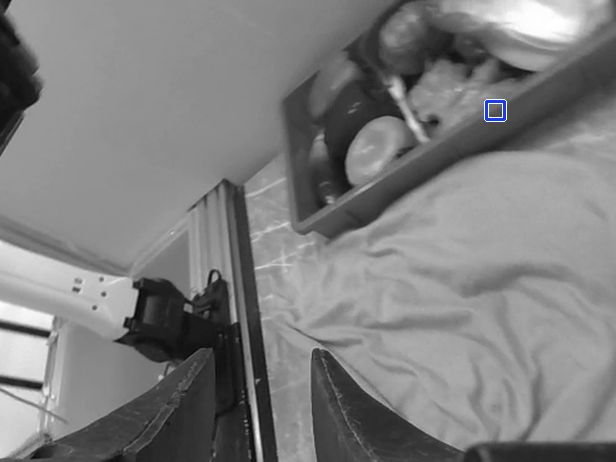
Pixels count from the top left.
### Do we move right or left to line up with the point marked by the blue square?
right

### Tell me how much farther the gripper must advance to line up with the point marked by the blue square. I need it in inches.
12.6

